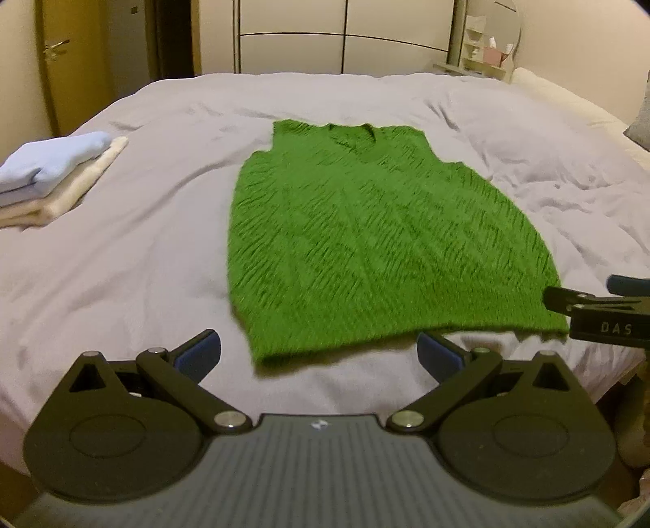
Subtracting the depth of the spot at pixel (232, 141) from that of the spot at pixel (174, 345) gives -0.319 meters.
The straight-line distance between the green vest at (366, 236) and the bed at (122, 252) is 0.266 meters.
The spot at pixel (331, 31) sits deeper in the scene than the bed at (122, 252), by 1.337 meters.
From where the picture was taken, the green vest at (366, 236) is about 0.300 meters away.
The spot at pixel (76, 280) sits 0.243 meters from the camera.
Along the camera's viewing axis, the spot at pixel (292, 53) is 1.711 meters out.
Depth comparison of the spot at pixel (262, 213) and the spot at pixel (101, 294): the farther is the spot at pixel (262, 213).
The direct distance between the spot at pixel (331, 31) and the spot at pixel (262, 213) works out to 2.005 meters.
